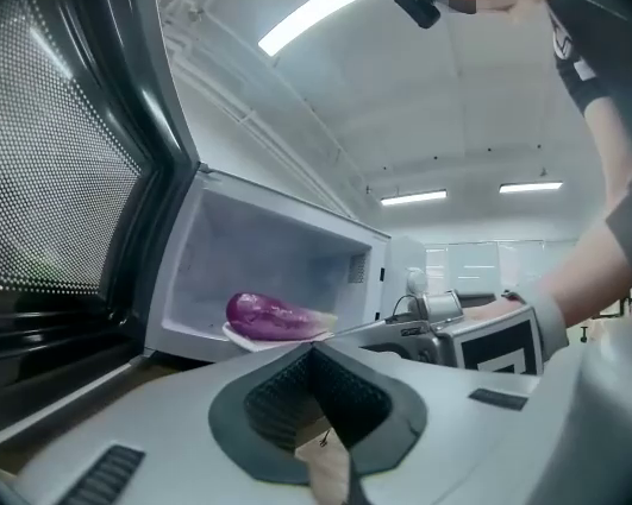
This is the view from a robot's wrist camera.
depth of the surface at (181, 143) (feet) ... 0.4
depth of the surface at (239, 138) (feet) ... 7.4
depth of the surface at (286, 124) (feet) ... 8.1
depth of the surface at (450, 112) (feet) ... 6.4
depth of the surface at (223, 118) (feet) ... 6.6
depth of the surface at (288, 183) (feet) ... 9.9
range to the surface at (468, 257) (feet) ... 9.9
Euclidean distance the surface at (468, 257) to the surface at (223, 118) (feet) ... 16.2
